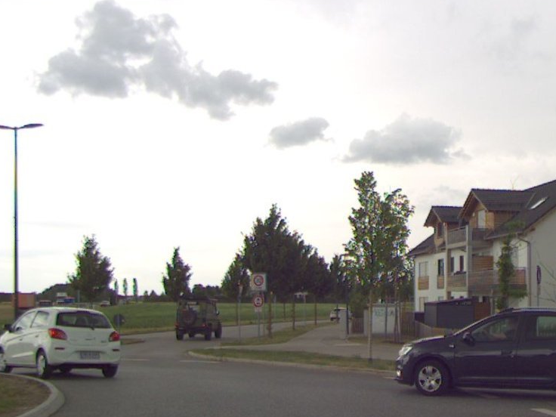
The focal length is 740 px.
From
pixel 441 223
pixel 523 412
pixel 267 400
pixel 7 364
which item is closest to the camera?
pixel 523 412

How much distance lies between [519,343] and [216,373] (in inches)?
277

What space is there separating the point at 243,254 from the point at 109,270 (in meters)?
12.7

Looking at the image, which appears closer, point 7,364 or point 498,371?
point 498,371

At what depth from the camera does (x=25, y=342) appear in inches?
650

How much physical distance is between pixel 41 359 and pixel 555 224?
35203 millimetres

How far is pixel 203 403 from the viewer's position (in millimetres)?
11085

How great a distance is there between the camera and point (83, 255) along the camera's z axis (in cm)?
4793

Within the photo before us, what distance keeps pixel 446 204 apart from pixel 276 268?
23.7m

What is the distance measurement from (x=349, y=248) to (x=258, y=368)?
4911 mm

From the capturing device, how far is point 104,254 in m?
48.3

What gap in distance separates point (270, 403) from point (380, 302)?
29047mm

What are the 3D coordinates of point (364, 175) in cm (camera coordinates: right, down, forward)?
(254, -92, 2176)

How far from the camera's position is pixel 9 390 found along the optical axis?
39.3 feet

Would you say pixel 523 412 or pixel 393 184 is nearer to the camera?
pixel 523 412

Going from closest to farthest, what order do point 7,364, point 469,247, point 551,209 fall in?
1. point 7,364
2. point 551,209
3. point 469,247

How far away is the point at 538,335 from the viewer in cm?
1168

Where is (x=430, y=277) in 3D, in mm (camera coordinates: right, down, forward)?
(12425, 5349, 59505)

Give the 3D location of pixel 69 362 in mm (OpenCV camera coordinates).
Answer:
(-4216, 3041, 15584)

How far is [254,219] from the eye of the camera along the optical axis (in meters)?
39.6

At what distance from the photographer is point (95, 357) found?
51.2 ft

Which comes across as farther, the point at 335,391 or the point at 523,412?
the point at 335,391

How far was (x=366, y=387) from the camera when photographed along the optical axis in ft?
42.1
